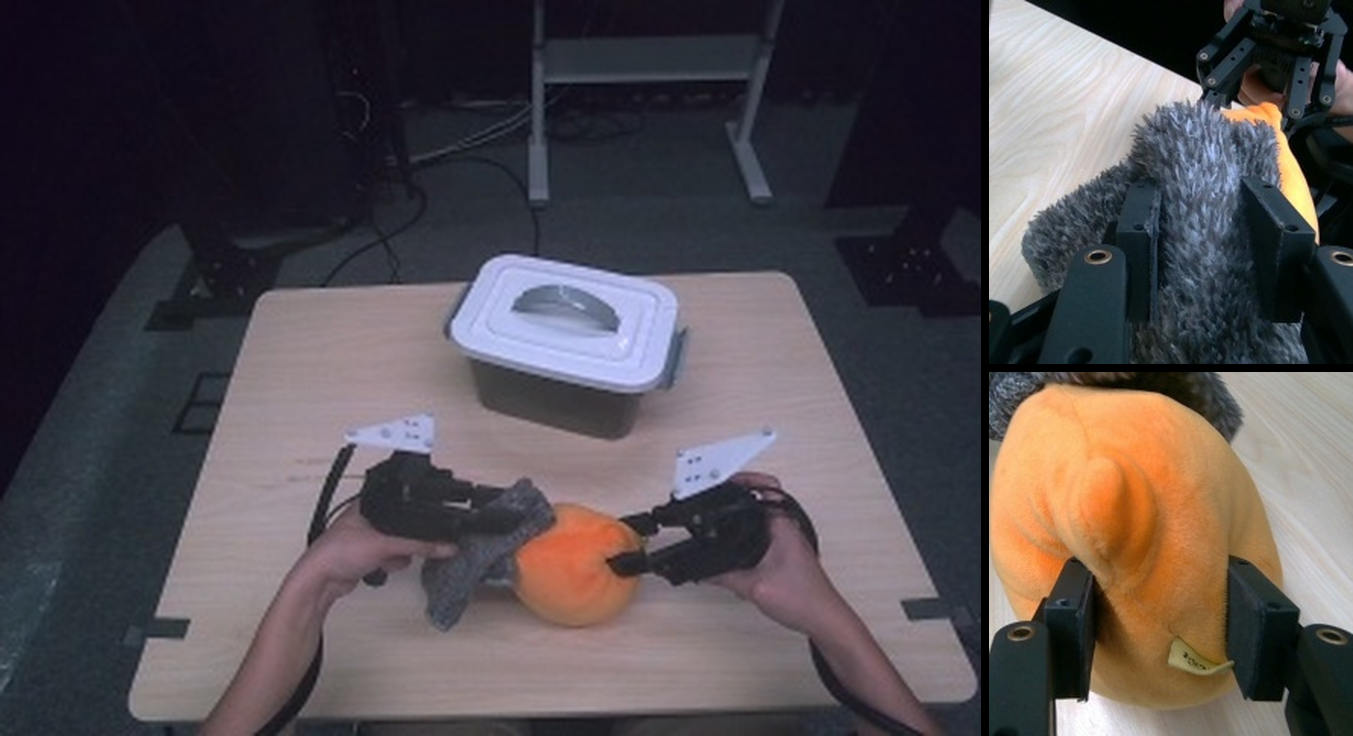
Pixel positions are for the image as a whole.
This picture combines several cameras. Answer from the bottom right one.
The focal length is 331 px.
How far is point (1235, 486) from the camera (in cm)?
10.7
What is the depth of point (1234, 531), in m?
0.104
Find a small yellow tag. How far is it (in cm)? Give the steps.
Location: (1193, 660)
Edges: (1170, 650), (1220, 671)
Apparent span = sqrt((1220 - 1170)^2 + (671 - 650)^2) = 54 px
True span ≈ 1.5 cm
Distance = focal length * true span / apparent span = 331 * 1.5 / 54 = 9.2 cm
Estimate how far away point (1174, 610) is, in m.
0.086
